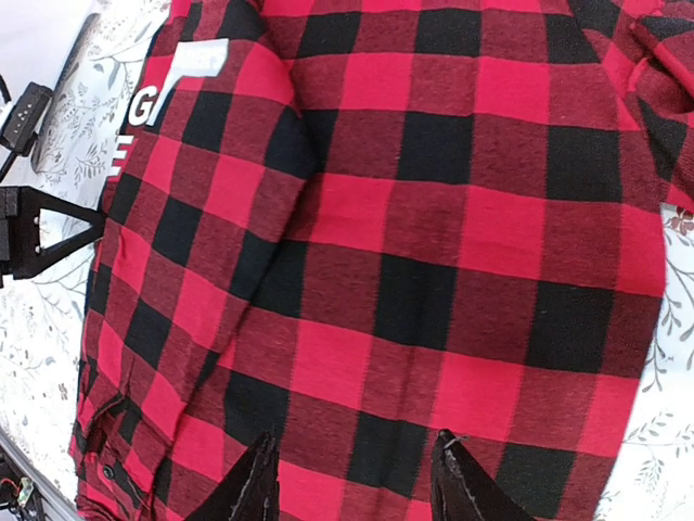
Which has the lower depth value, the surface at 217,189 or the surface at 579,453?

The surface at 579,453

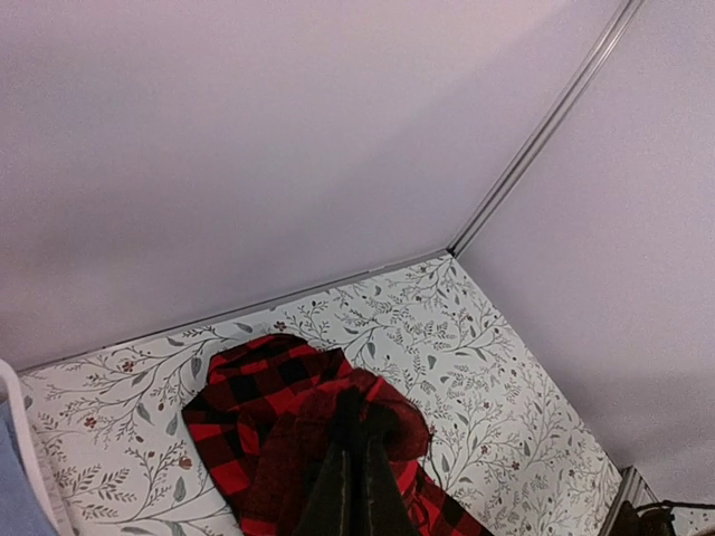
Which has the lower depth value, the surface at 47,195 or the surface at 638,411?

The surface at 47,195

